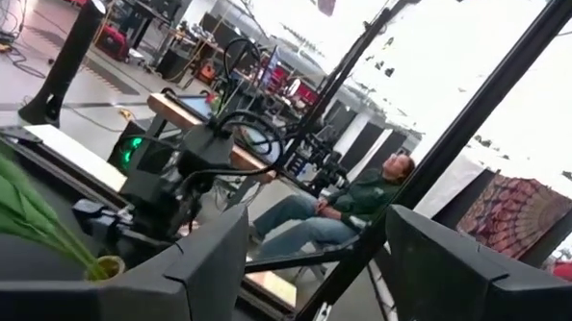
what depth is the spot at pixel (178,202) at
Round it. About 0.4 metres.
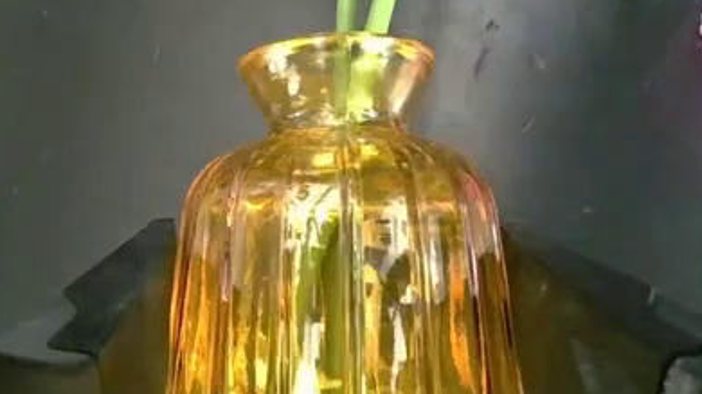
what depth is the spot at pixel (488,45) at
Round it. About 0.2 metres.
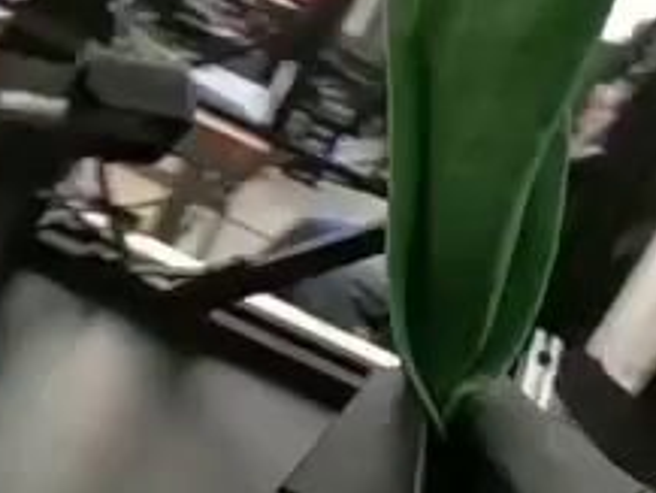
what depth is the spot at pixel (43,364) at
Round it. About 0.5 metres.
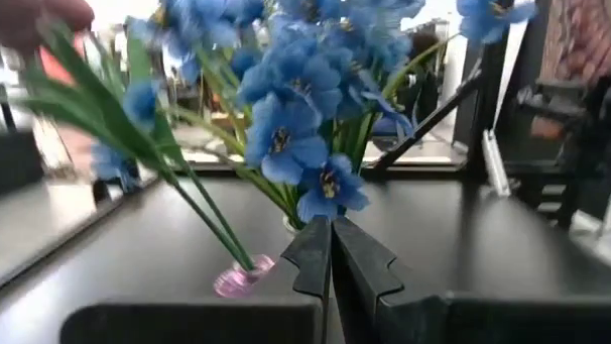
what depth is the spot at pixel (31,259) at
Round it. About 0.4 metres.
